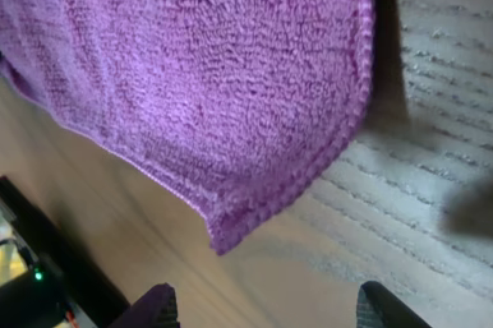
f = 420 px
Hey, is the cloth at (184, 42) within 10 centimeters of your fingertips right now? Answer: yes
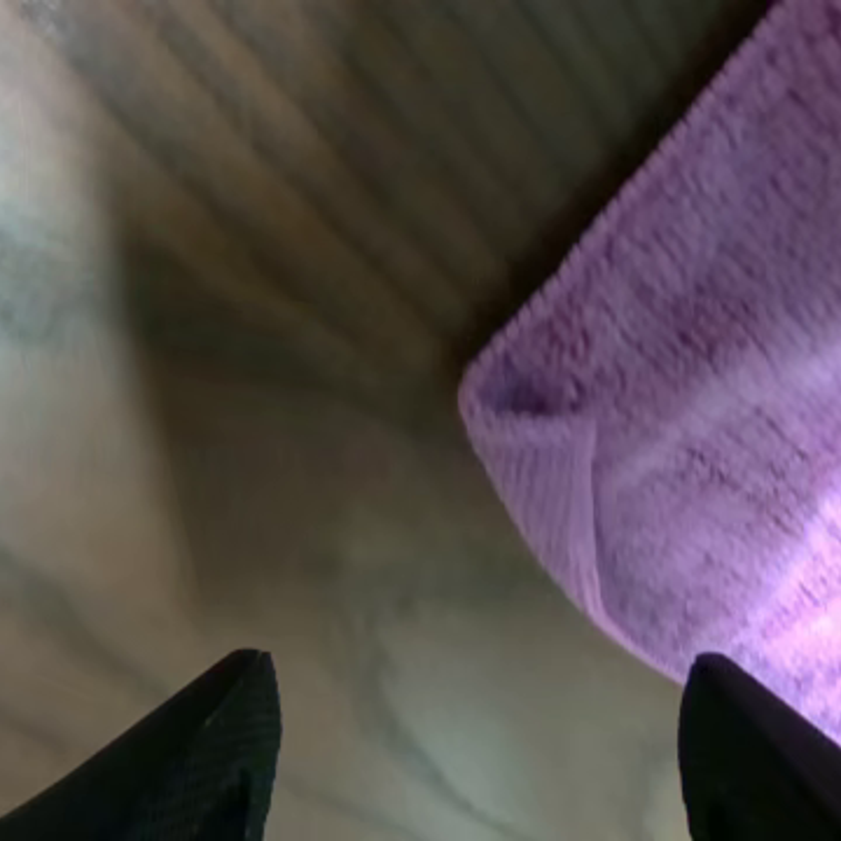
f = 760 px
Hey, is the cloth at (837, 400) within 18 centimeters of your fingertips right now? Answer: yes
